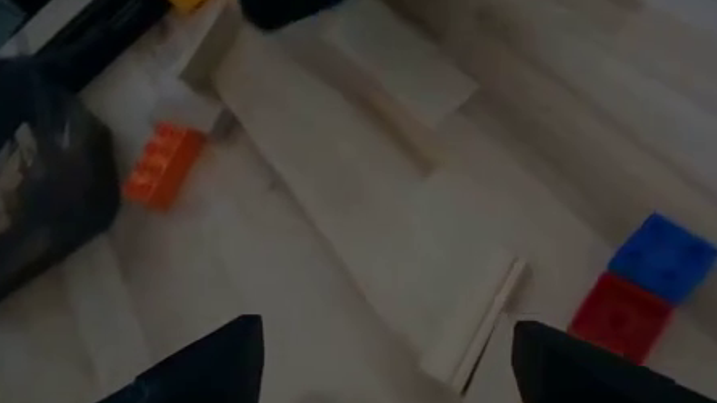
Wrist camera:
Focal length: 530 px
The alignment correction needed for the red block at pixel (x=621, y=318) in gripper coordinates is 10.9 centimetres to the right and 5.2 centimetres down.
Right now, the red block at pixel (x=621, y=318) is 16.0 centimetres from the gripper tips.
